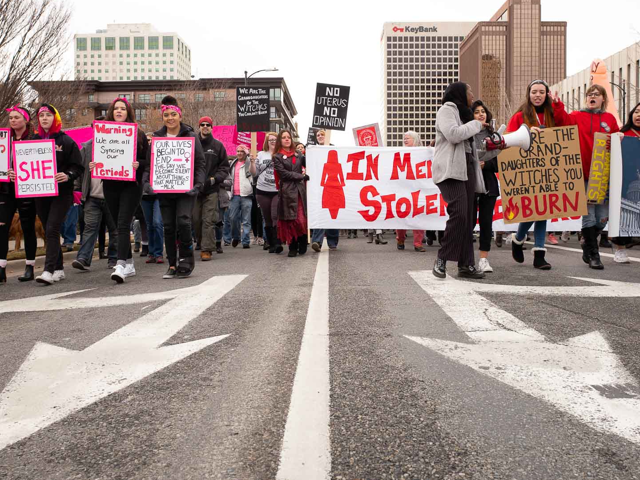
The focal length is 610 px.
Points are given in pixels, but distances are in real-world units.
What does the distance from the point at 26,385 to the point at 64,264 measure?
742 centimetres

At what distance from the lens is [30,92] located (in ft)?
59.6

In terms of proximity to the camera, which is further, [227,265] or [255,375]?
[227,265]

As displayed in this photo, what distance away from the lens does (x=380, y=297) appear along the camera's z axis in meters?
5.00

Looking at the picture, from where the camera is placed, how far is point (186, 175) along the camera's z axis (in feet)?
23.5

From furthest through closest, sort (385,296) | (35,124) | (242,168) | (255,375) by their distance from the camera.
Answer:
(35,124) → (242,168) → (385,296) → (255,375)

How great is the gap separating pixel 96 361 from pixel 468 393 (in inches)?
76.0

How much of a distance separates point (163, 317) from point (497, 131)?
419 centimetres

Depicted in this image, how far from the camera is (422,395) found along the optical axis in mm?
2429

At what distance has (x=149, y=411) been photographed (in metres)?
2.37

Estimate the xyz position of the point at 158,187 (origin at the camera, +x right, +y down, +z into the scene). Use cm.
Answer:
(-189, -61, 713)

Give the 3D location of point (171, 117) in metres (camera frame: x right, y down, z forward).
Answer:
(-1.84, -1.52, 7.55)

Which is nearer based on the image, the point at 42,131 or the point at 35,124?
the point at 42,131

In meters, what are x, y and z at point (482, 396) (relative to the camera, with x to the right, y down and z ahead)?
(0.65, 0.63, 2.41)

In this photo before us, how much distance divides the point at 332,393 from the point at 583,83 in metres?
69.6

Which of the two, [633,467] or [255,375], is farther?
[255,375]

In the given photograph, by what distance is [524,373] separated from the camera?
2.73m

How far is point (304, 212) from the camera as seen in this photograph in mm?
10515

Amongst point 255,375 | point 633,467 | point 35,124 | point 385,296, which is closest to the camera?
point 633,467

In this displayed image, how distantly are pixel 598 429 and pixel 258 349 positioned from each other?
5.94 feet

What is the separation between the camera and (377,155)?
1114 cm

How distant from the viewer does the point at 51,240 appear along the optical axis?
7.02 metres

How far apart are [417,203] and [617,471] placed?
9.29 meters
